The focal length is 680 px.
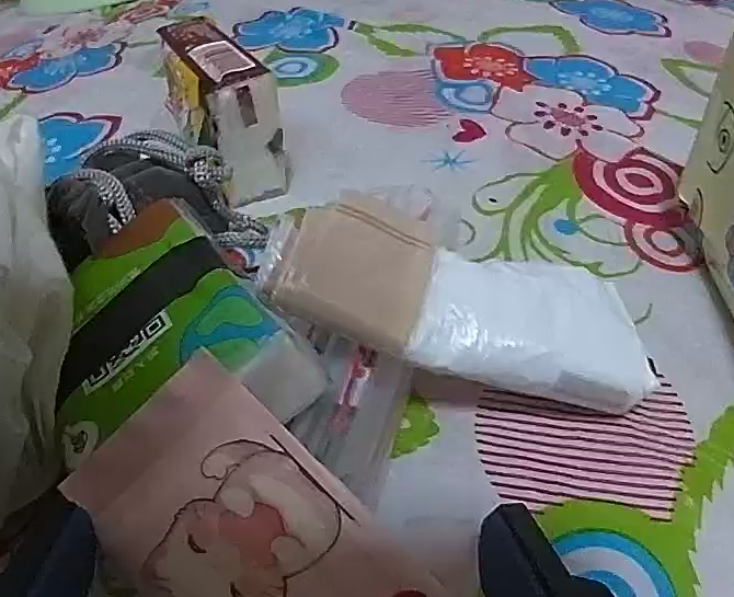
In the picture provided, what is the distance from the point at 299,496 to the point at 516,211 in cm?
14.8

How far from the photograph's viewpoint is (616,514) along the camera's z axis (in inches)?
5.46

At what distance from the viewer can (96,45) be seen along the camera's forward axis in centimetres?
38.6

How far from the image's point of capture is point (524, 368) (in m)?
0.147

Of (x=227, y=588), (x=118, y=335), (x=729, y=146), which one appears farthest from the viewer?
(x=729, y=146)

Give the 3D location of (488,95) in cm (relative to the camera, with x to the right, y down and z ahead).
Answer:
(5.7, -9.3, 29.7)

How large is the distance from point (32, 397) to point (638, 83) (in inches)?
12.40

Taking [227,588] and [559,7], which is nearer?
[227,588]

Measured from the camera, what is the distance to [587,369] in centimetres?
14.7

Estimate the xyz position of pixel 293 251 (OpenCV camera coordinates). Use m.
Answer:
(-0.015, -0.010, 0.140)

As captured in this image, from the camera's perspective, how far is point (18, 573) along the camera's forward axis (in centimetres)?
8.3

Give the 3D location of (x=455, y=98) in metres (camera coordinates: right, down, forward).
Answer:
(0.041, -0.091, 0.296)

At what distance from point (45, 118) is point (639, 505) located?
12.09 inches

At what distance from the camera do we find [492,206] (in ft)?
0.744

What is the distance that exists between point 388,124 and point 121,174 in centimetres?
12.6

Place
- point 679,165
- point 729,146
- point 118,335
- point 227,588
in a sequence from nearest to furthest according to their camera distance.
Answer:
point 227,588 < point 118,335 < point 729,146 < point 679,165

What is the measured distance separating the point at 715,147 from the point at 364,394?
0.133 meters

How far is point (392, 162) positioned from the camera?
0.821 feet

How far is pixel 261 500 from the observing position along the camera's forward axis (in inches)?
4.17

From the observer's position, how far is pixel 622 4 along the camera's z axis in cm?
43.3

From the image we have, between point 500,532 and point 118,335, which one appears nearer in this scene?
point 500,532

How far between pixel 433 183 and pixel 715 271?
0.103m

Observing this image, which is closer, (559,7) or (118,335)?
(118,335)
